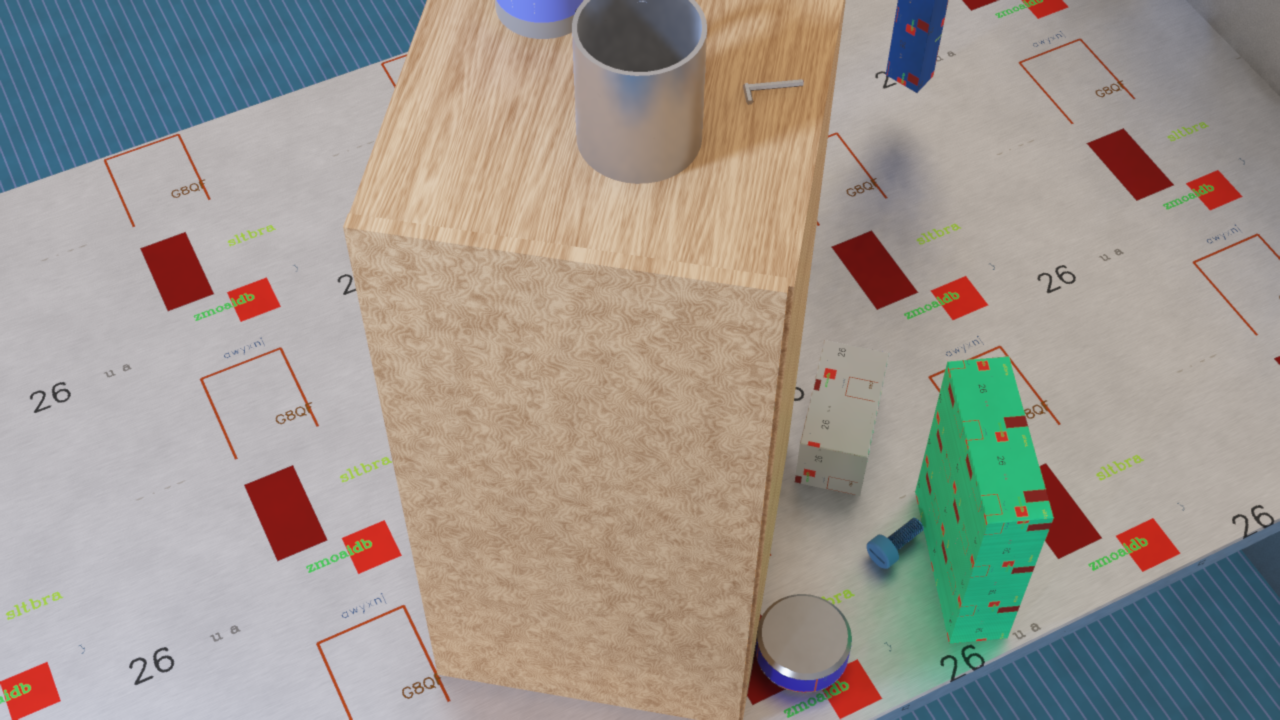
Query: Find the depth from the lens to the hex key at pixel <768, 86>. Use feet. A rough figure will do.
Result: 4ft
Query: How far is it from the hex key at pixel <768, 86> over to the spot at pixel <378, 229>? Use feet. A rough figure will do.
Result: 1ft
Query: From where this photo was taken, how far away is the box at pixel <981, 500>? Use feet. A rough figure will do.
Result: 5ft
